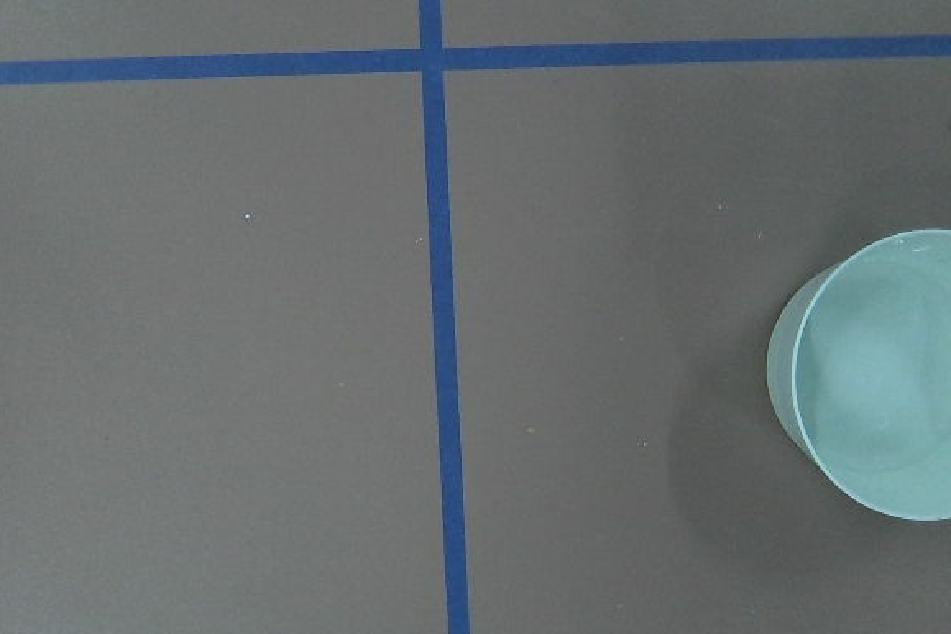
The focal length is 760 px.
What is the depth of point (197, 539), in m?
0.35
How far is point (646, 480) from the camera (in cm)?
35.7
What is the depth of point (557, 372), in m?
0.35
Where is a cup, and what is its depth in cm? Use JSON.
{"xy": [861, 337], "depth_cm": 35.5}
